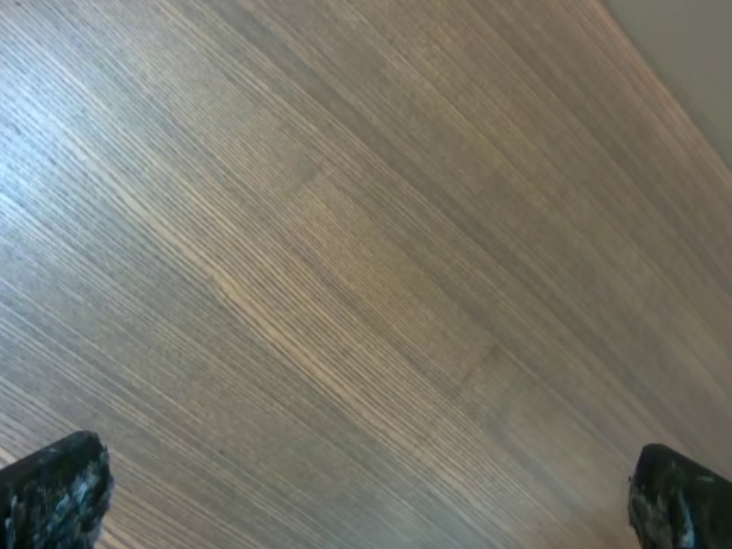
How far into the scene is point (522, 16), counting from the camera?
Approximately 41.5 cm.
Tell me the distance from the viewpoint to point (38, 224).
Approximately 28.3 cm.
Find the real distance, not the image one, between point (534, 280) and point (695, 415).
It comes to 19.0 cm.
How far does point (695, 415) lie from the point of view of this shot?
Around 43.9 cm.
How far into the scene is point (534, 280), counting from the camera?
Approximately 39.3 cm.
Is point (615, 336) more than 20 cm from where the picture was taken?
yes
